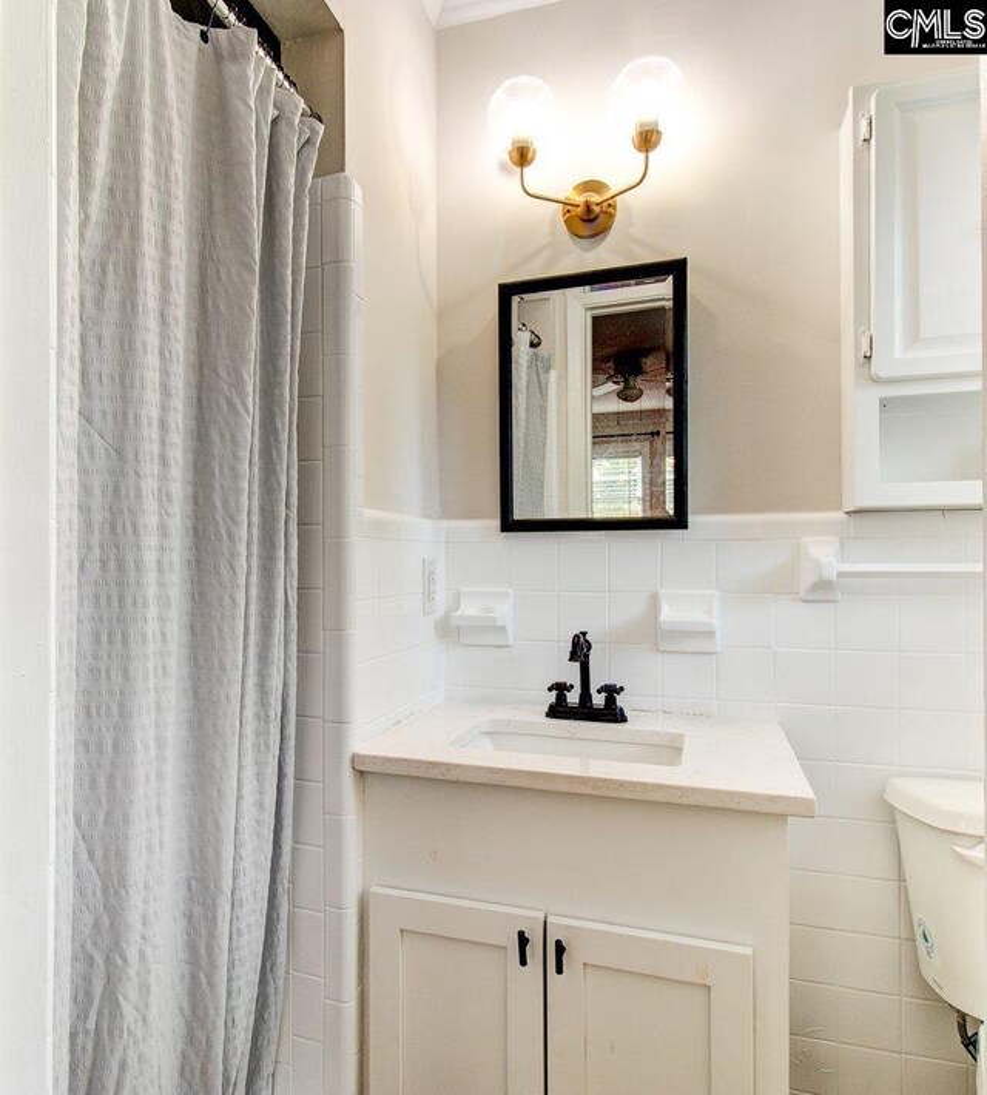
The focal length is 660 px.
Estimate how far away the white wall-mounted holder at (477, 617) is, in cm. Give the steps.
Opposite edges: (449, 617), (512, 617)
Physical span ~ 15.6 cm
Span in pixels = 512 - 449 = 63 px
Distance = focal length * physical span / span in pixels = 660 * 15.6 / 63 = 163.4 cm
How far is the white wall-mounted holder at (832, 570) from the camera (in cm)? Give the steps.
Opposite edges: (798, 569), (982, 569)
Physical span ~ 38.5 cm
Span in pixels = 982 - 798 = 184 px
Distance = focal length * physical span / span in pixels = 660 * 38.5 / 184 = 138.1 cm
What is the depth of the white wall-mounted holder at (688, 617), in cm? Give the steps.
Opposite edges: (656, 621), (720, 621)
Physical span ~ 14.4 cm
Span in pixels = 720 - 656 = 64 px
Distance = focal length * physical span / span in pixels = 660 * 14.4 / 64 = 148.5 cm
